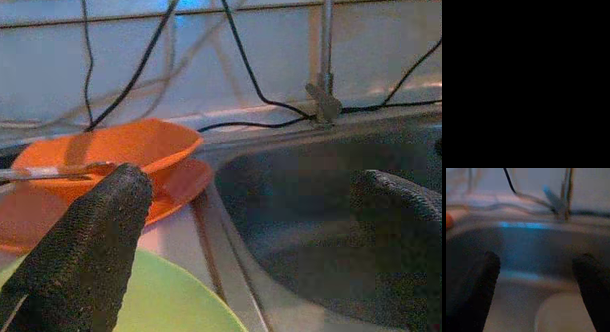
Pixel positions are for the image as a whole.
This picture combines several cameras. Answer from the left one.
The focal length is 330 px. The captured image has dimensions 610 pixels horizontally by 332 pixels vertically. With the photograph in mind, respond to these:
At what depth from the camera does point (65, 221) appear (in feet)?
0.232

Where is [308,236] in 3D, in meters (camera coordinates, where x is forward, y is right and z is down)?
(0.535, 0.143, 0.116)

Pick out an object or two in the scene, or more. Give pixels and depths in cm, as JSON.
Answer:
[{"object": "green plate", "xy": [169, 313], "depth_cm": 19.1}, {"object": "utensil", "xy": [33, 174], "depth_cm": 26.5}]

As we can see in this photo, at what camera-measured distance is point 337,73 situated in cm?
57.4

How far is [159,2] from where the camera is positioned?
1.484 ft

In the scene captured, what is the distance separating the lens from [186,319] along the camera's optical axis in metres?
0.186

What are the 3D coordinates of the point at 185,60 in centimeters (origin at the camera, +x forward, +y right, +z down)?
(49.5, -5.4, -16.1)

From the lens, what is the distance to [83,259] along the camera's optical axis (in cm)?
6.4

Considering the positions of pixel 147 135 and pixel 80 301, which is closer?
pixel 80 301

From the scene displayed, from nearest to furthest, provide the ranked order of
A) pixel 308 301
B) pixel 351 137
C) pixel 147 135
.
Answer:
pixel 308 301 < pixel 147 135 < pixel 351 137

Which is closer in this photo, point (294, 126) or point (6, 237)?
point (6, 237)

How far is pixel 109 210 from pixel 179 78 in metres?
0.459

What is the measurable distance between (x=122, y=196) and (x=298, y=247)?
1.573 feet

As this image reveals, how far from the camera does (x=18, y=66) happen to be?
1.481 feet

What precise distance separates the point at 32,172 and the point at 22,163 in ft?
0.280

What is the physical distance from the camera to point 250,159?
0.484 metres

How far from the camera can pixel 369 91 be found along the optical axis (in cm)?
60.2

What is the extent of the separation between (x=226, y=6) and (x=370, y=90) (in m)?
0.329
